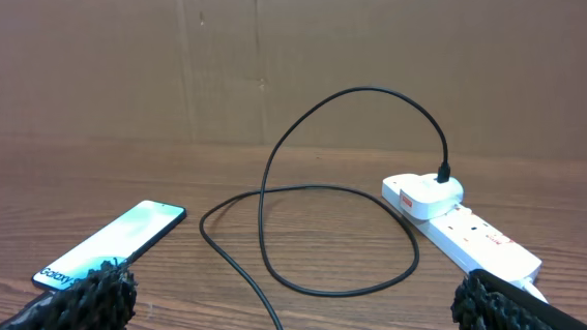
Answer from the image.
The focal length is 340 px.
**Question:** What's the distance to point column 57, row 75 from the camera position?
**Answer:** 671 millimetres

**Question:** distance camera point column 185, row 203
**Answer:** 473 millimetres

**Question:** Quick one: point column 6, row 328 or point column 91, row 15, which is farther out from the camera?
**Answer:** Point column 91, row 15

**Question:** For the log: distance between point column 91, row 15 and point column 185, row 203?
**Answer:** 412 millimetres

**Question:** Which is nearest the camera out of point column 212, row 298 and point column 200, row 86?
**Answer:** Point column 212, row 298

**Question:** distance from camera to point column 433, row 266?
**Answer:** 346 millimetres

